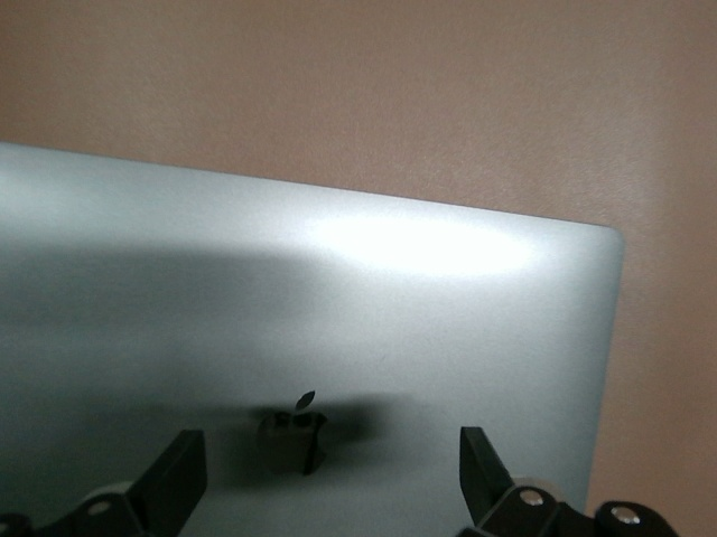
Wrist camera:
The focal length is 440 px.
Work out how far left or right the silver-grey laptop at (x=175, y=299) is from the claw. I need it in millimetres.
65 mm left

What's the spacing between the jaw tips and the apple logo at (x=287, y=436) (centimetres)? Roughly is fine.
3 cm

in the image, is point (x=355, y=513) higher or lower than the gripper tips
lower

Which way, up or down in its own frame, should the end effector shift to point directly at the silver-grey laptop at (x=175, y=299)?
up

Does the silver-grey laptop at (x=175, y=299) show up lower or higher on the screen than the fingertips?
higher

